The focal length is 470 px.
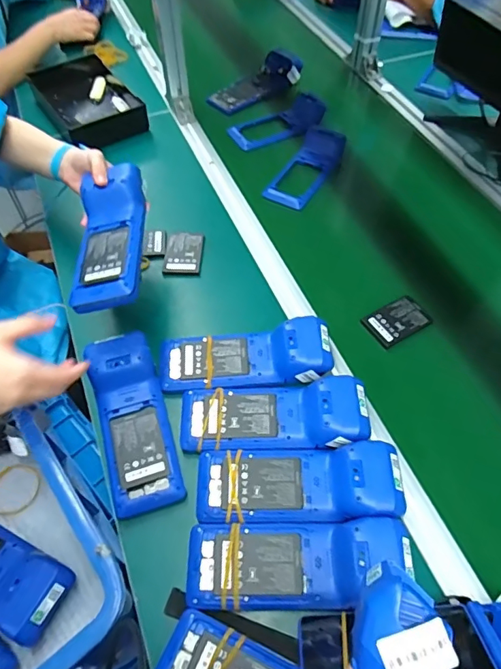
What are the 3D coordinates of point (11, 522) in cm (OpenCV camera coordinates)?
(-30.8, 24.2, 60.4)

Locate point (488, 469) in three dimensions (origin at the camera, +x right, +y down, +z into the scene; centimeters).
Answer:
(38.0, 21.6, 75.0)

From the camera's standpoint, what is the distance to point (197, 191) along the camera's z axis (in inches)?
33.13

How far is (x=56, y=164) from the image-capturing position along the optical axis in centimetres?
66.8

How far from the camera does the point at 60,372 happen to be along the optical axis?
46.3 centimetres

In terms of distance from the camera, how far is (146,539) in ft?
1.720

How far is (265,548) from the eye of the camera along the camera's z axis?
49.5cm

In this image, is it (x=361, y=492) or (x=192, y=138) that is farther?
(x=192, y=138)

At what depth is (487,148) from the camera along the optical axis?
0.880 metres

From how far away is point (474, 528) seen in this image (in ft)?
2.580

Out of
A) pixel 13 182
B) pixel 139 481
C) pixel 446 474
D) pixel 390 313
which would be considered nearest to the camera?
pixel 139 481

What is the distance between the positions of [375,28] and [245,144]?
0.384 metres

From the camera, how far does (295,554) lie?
0.487 meters

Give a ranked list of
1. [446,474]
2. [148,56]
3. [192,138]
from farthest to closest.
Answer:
[148,56] > [192,138] > [446,474]

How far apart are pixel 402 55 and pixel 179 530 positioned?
1162mm

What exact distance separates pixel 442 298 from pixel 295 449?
507 mm

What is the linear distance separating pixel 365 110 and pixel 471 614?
1.030 m

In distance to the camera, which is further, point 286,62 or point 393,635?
point 286,62

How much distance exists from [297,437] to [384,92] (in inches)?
31.98

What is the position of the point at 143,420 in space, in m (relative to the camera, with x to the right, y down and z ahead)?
(-0.130, 0.105, 0.572)

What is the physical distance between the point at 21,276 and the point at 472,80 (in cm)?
91.9

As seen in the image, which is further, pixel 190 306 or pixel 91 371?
pixel 190 306

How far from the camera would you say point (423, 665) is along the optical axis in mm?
261
